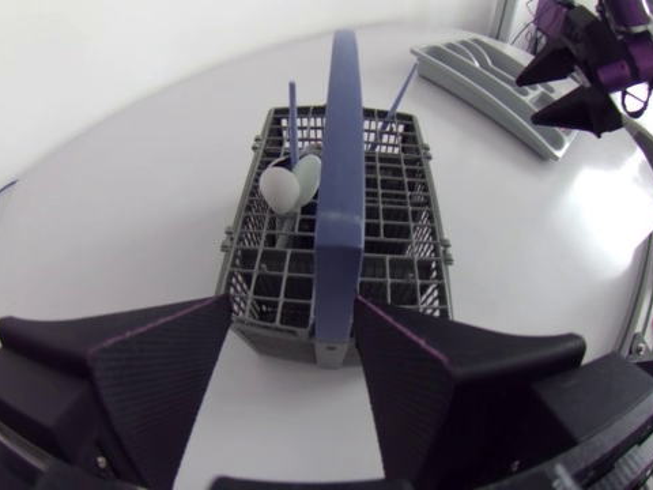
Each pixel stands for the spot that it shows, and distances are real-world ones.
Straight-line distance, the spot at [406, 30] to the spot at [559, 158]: 60.2 cm.
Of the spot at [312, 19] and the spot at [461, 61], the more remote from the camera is the spot at [312, 19].
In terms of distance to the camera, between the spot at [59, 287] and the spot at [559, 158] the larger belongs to the spot at [559, 158].
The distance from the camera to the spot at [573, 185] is 40.3 cm.
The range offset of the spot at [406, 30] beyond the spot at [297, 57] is 12.7 cm.
